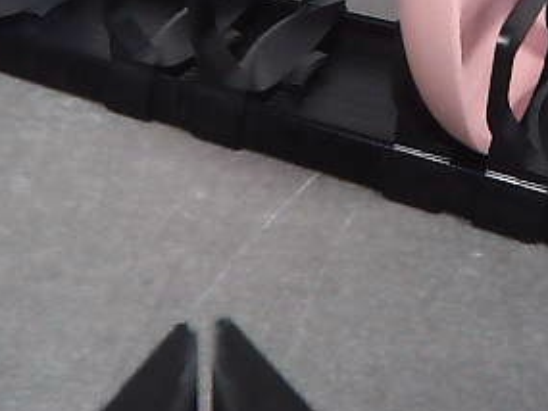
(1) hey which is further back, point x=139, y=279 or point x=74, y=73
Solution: point x=74, y=73
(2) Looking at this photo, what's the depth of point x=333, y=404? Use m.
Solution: approx. 0.268 m
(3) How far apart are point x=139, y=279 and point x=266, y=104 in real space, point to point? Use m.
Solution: approx. 0.099 m
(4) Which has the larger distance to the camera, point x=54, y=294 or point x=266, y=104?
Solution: point x=266, y=104
